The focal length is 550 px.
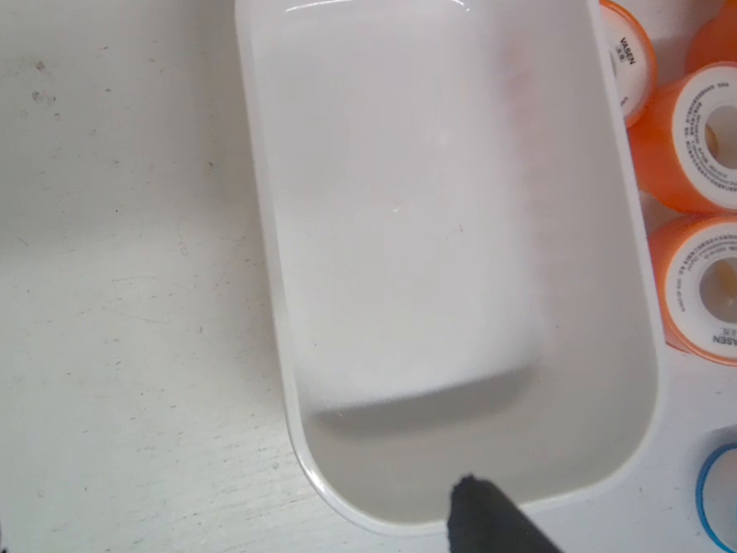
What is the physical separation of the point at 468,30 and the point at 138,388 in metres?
0.247

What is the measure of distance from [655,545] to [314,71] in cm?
29.5

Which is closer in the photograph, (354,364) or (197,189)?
(197,189)

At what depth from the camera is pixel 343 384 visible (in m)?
0.291

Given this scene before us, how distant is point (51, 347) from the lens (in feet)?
0.805

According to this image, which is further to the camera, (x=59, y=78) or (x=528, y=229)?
(x=528, y=229)

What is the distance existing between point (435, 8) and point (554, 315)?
163 mm

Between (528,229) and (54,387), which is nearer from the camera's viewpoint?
(54,387)

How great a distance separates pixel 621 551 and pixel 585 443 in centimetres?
10.0

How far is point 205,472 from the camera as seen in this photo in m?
0.272

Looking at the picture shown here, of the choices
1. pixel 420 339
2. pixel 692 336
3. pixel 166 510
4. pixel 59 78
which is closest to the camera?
pixel 59 78

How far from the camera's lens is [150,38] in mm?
256

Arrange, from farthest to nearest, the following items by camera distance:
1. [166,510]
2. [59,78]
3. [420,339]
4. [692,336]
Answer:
1. [692,336]
2. [420,339]
3. [166,510]
4. [59,78]

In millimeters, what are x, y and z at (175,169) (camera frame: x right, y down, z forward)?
(-97, -50, 262)

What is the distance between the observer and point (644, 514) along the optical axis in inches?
13.83

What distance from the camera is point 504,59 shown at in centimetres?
30.9

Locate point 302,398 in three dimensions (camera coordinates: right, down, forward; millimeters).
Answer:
(-35, 55, 283)

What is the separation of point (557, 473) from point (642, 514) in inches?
4.50

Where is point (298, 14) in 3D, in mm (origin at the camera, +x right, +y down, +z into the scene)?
(-37, -129, 278)

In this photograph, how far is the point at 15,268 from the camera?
0.239 m

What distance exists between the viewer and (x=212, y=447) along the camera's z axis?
0.273 m

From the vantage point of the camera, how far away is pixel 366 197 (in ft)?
0.957

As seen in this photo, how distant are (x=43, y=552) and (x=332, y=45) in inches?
10.65
